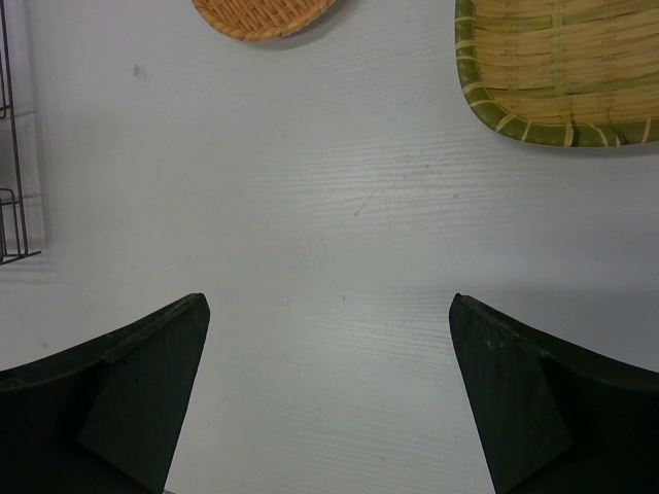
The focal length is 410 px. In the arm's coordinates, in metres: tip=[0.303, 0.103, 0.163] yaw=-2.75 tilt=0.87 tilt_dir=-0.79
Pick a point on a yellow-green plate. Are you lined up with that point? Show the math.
Yellow-green plate: at (561, 67)
Going straight down, the gripper lands at: (421, 260)
Gap right in the picture ~ 0.086 m
Gap up in the picture ~ 0.119 m
Picture right, in the arm's axes = (cos(yaw), sin(yaw)) = (cos(-2.75), sin(-2.75)) = (-0.924, -0.382)
Picture up, in the arm's axes = (-sin(yaw), cos(yaw)) = (0.382, -0.924)
Move = gap right * picture right + gap up * picture up = 0.086 * (-0.924, -0.382) + 0.119 * (0.382, -0.924) = (-0.034, -0.143) m
New position = tip + move = (0.303, 0.103) + (-0.034, -0.143) = (0.269, -0.040) m
Length of the move = sqrt((-0.034)**2 + (-0.143)**2) = 0.147 m
Lined up (within 0.02 m)? 0.147 >= 0.02, so no
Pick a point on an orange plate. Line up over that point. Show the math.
Orange plate: at (263, 15)
Going straight down, the gripper lands at: (421, 260)
Gap right in the picture ~ -0.120 m
Gap up in the picture ~ 0.190 m
Picture right, in the arm's axes = (cos(yaw), sin(yaw)) = (cos(-2.75), sin(-2.75)) = (-0.924, -0.382)
Picture up, in the arm's axes = (-sin(yaw), cos(yaw)) = (0.382, -0.924)
Move = gap right * picture right + gap up * picture up = -0.120 * (-0.924, -0.382) + 0.190 * (0.382, -0.924) = (0.183, -0.130) m
New position = tip + move = (0.303, 0.103) + (0.183, -0.130) = (0.486, -0.027) m
Length of the move = sqrt(0.183**2 + (-0.130)**2) = 0.224 m
Lined up to begin with (within 0.02 m)? 0.224 >= 0.02, so no
